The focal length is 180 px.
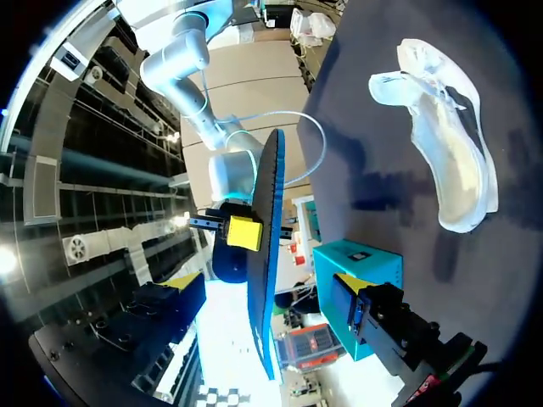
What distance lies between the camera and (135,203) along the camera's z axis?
14.706ft

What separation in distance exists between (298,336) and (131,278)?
4633 mm

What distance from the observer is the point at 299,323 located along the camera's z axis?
5.531 meters

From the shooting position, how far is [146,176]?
4734 mm

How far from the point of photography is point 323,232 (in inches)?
36.52

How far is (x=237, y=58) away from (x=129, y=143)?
444.4cm

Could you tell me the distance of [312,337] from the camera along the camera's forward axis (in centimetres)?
242.2

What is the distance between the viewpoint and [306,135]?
2.821 ft

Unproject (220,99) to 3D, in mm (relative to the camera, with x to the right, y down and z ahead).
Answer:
(-662, -1446, 2020)

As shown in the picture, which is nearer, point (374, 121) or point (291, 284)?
point (374, 121)

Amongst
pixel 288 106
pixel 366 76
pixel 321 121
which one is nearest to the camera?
pixel 366 76

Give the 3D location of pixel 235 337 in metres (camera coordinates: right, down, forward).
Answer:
(-0.278, 1.055, 1.157)

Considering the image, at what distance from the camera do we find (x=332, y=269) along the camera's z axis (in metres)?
0.686

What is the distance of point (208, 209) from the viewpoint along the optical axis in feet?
0.718

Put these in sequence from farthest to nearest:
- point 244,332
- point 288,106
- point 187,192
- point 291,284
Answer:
point 187,192
point 291,284
point 288,106
point 244,332

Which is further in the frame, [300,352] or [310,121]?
[300,352]

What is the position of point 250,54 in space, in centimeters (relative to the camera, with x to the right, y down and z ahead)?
(-28.6, -231.0, 196.0)

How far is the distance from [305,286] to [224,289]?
29.00 inches

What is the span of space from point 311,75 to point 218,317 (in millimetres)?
3099

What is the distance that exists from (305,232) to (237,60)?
8.494ft

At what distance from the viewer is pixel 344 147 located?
0.529 meters

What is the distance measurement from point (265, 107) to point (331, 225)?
6.377 feet
